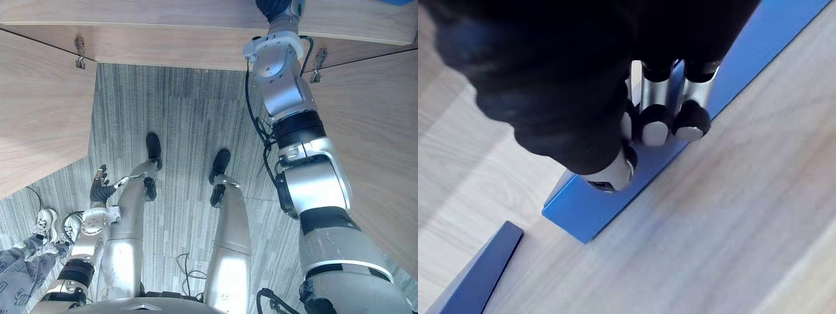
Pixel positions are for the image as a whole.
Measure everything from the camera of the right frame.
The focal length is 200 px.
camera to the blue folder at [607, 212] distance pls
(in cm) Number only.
14.9
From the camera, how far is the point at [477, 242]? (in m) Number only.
0.373
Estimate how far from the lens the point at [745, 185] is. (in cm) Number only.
7.7
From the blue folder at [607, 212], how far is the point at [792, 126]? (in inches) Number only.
4.7
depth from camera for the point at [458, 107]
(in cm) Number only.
31.7
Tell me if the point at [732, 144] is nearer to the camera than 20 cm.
yes
